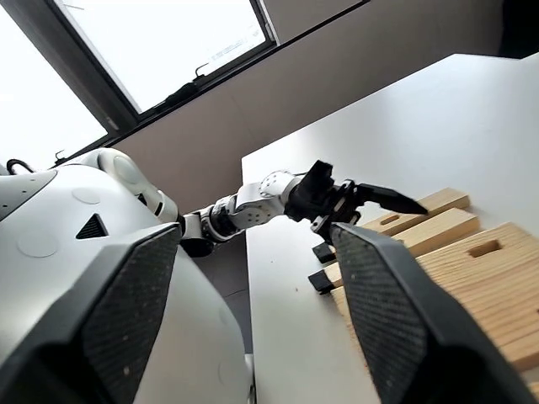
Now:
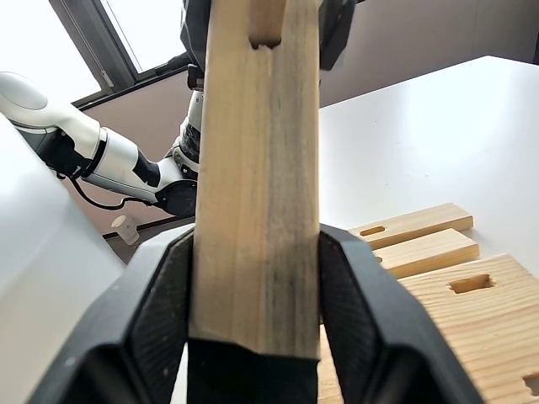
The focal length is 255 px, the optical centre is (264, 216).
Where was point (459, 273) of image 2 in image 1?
[473, 242]
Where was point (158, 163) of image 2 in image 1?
moved
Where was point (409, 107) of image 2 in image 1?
[399, 107]
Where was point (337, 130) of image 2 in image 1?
[338, 138]
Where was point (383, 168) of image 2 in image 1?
[388, 166]
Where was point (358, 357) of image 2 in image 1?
on the gripper
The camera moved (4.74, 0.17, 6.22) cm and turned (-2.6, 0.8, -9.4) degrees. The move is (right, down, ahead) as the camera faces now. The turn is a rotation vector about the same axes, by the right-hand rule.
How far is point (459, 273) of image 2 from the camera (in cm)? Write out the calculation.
In image 1: (473, 242)
Lens distortion: small
With the camera's turn undone = (473, 242) rotated by (2.6, -0.8, 9.4) degrees = (460, 263)
Parallax in y = 263 - 273 = -10 px
Pixels from centre = 263 - 216 = 47 px
Depth = (focal length * move down - pixels from centre * move ahead) / parallax = (255 * 0.17 - 47 * 6.22) / (-10) = (43.35 - 292.34) / (-10) = -248.99 / (-10) = 24.9 cm
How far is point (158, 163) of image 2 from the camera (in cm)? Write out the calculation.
In image 1: it moved, so can't triangulate
Estimated depth ~ 41.0 cm
